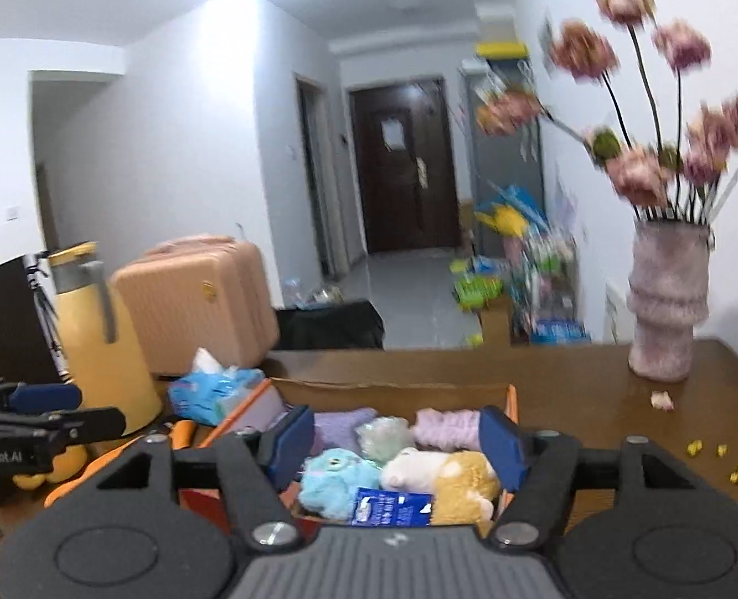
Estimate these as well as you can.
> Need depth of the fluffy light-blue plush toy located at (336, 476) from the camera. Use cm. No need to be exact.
around 39 centimeters
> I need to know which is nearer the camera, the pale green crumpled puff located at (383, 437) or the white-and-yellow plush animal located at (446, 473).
the white-and-yellow plush animal
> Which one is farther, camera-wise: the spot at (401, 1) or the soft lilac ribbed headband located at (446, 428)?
the spot at (401, 1)
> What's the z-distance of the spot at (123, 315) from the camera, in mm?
around 570 millimeters
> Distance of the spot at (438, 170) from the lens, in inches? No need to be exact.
around 179 inches
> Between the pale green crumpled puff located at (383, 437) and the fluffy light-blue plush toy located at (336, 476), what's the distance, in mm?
around 69 millimeters
